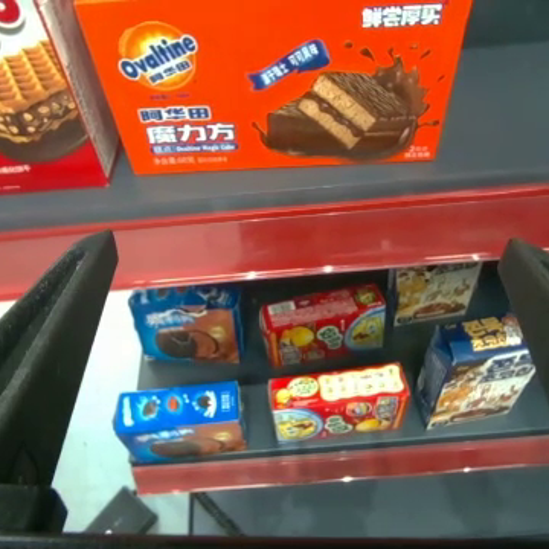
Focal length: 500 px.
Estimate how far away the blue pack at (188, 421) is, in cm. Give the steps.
Actual size: about 12.2 cm
Edges: (115, 429), (241, 416)
Size in the image = sqrt((241 - 115)^2 + (429 - 416)^2) = 127 px
Depth = focal length * actual size / size in the image = 500 * 12.2 / 127 = 48.0 cm
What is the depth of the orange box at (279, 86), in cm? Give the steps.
Actual size: about 15.4 cm
Edges: (104, 86), (450, 86)
Size in the image = 450 - 104 = 346 px
Depth = focal length * actual size / size in the image = 500 * 15.4 / 346 = 22.3 cm
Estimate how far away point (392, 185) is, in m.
0.24
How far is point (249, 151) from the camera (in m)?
0.25
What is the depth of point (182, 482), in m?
0.52
